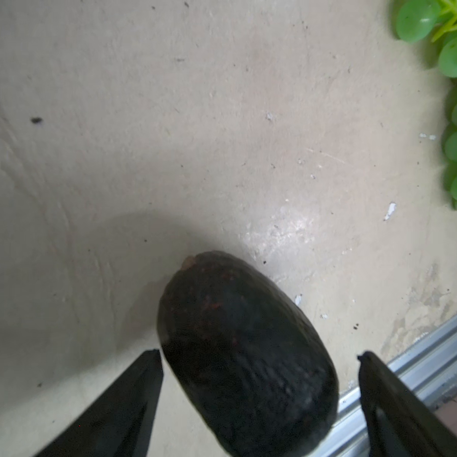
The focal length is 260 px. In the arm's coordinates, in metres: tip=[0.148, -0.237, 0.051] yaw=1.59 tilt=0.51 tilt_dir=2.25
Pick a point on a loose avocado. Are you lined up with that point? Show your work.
Loose avocado: pixel (247, 356)
Spot straight below the gripper: (262, 366)
Gap right in the picture ≈ -0.010 m
Gap up in the picture ≈ 0.013 m
Picture right, in the arm's axes = (cos(yaw), sin(yaw)) = (cos(1.59), sin(1.59)) = (-0.019, 1.000)
Picture up, in the arm's axes = (-sin(yaw), cos(yaw)) = (-1.000, -0.019)
Move = gap right · picture right + gap up · picture up = -0.010 · (-0.019, 1.000) + 0.013 · (-1.000, -0.019) = (-0.013, -0.010) m
New position = tip + move = (0.148, -0.237) + (-0.013, -0.010) = (0.135, -0.247) m
Length of the move = √((-0.013)² + (-0.010)²) = 0.016 m
Lined up (within 0.02 m)? 0.016 < 0.02, so yes
